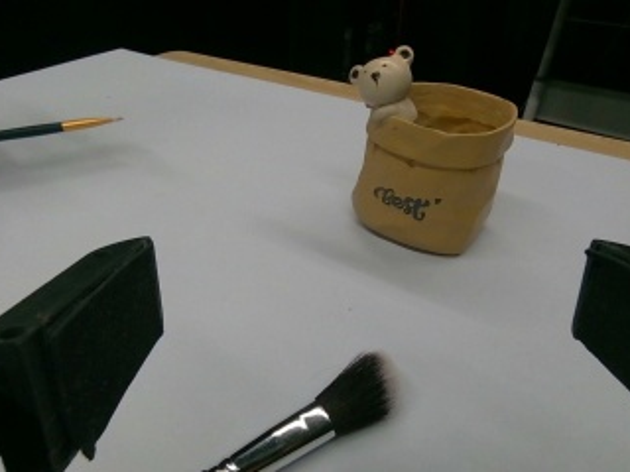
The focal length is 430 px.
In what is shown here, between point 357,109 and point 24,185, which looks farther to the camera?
point 357,109

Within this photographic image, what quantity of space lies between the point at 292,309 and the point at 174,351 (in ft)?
0.192

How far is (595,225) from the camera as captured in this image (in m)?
0.267

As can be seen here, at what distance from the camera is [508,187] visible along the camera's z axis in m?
0.308

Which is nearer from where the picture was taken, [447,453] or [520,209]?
[447,453]

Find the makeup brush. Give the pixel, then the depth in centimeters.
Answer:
(314, 417), 15.7 centimeters

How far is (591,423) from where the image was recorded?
0.163 meters

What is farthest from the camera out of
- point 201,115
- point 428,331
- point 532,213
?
point 201,115

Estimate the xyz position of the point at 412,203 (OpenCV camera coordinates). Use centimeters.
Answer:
(5.2, -1.7, 22.8)

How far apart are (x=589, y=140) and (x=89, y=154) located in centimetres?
46.7

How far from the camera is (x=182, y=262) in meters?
0.248

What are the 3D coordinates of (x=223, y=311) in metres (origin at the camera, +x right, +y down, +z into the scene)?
(-0.046, 0.038, 0.217)

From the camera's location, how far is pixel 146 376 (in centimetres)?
18.7

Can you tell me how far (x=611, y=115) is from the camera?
140.3 cm

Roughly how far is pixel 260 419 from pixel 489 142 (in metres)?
0.161

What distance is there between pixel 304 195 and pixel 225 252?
0.252 ft

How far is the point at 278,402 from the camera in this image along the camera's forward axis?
176mm

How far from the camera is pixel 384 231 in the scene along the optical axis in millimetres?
251

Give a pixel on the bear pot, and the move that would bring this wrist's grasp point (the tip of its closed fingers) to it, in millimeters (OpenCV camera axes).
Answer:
(428, 166), offset (45, -42, 101)
